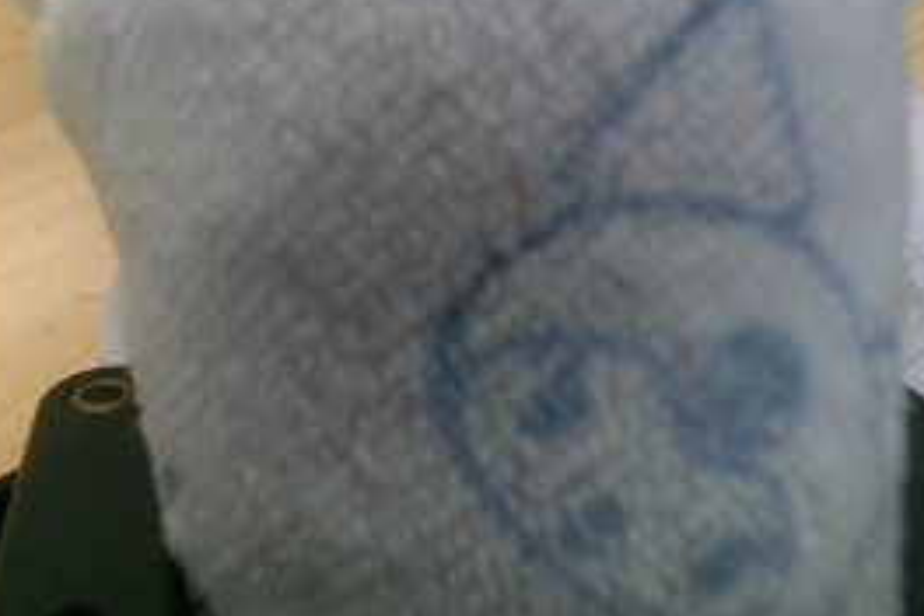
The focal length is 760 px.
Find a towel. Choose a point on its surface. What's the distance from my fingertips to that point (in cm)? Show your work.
Where the fingertips would meet: at (422, 309), depth ≈ 11.4 cm
Towel: at (477, 85), depth ≈ 5.1 cm
Forward = object depth − fingertip depth = 5.1 − 11.4 = -6.3 cm
Right of the fingertips ≈ -0.2 cm
Down from the fingertips ≈ -1.9 cm
Straight-line distance = √(forward² + right² + down²) = √((-6.3)² + (-0.2)² + (-1.9)²) = 6.6 cm
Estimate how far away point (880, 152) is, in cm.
5.4
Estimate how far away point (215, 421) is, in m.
0.061
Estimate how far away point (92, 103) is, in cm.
6.2
